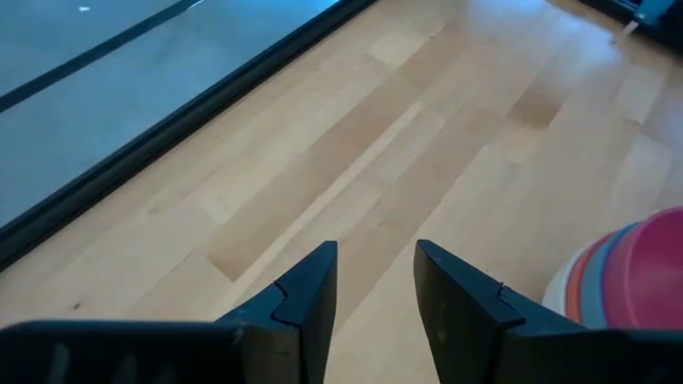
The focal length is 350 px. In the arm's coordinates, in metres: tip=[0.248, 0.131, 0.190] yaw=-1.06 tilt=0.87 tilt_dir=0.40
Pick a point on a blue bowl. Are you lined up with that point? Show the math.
Blue bowl: at (593, 315)
Spot straight below the gripper: (328, 338)
Offset right in the image ~ 0.156 m
Offset up in the image ~ 0.001 m
Image right, in the arm's axes = (cos(yaw), sin(yaw)) = (cos(-1.06), sin(-1.06)) = (0.489, -0.872)
Image up, in the arm's axes = (-sin(yaw), cos(yaw)) = (0.872, 0.489)
Move = offset right * image right + offset up * image up = 0.156 * (0.489, -0.872) + 0.001 * (0.872, 0.489) = (0.077, -0.136) m
Target = tip + move = (0.248, 0.131) + (0.077, -0.136) = (0.325, -0.005) m
Length of the move = sqrt(0.077**2 + (-0.136)**2) = 0.156 m
Lined up (within 0.02 m)? 0.156 >= 0.02, so no
